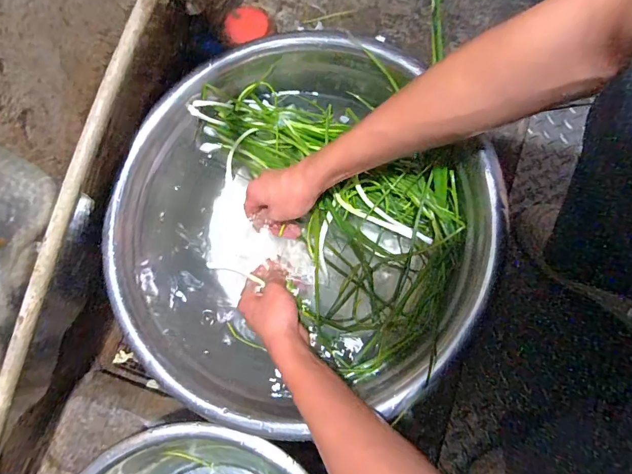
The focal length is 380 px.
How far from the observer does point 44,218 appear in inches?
15.93

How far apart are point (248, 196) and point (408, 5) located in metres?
0.47

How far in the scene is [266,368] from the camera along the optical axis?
1.616ft

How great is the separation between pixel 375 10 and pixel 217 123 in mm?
362

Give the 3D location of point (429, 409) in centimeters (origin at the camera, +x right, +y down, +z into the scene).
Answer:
(10.9, 16.6, 37.6)

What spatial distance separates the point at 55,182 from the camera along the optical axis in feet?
1.37

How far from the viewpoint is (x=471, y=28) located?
0.67 m

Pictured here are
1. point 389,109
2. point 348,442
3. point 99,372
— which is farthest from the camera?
point 99,372

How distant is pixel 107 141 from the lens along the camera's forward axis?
0.50 m

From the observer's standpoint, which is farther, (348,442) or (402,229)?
(402,229)

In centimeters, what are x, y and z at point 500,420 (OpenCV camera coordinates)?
(15.4, 15.3, 32.9)

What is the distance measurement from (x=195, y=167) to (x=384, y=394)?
0.39 meters

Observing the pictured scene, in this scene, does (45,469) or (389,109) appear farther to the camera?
(45,469)

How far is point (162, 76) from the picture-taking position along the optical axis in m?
0.54

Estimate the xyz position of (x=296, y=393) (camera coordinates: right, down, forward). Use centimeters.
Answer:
(-2.0, 15.3, 37.7)

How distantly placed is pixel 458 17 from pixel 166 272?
640 mm

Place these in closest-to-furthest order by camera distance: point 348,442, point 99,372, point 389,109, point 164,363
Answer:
point 348,442 < point 389,109 < point 164,363 < point 99,372

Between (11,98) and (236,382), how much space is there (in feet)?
1.22

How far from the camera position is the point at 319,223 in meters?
0.53

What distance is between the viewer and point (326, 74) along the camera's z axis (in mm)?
523

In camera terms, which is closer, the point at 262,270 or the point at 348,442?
the point at 348,442

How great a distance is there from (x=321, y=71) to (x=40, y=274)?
0.42 m

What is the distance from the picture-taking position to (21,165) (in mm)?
369
